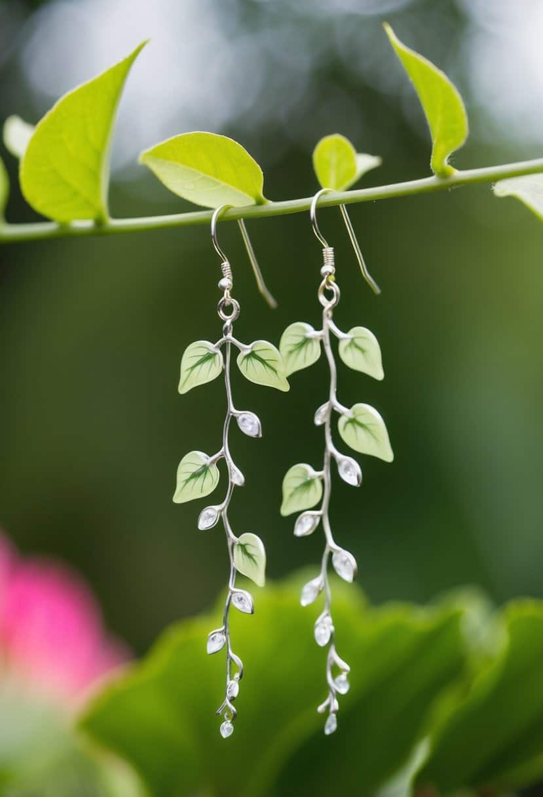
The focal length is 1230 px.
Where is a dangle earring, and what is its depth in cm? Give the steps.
Pixel: (351, 431)
Endpoints: (323, 188), (327, 734)
Apparent size = sqrt((327 - 323)^2 + (734 - 188)^2) = 546 px
True size ≈ 7.2 cm
Depth = focal length * true size / apparent size = 1230 * 7.2 / 546 = 16.2 cm
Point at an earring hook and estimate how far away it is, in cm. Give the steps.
Pixel: (350, 237)
Endpoints: (314, 196), (380, 292)
Apparent size = sqrt((380 - 314)^2 + (292 - 196)^2) = 116 px
True size ≈ 1.7 cm
Depth = focal length * true size / apparent size = 1230 * 1.7 / 116 = 18.0 cm
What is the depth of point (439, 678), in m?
0.21
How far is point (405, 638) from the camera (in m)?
0.21
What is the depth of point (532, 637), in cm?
19.6
